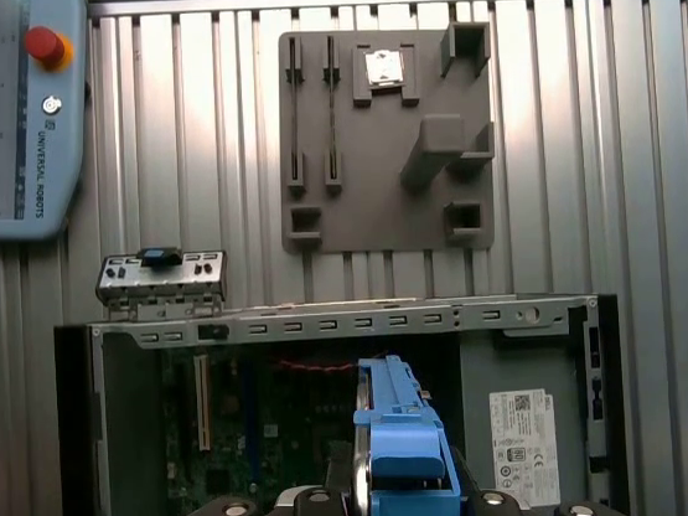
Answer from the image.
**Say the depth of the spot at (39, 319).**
48.5 cm.

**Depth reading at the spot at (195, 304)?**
I'd say 35.8 cm.

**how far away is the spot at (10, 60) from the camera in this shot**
The depth is 47.0 cm.

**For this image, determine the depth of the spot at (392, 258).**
About 48.2 cm.

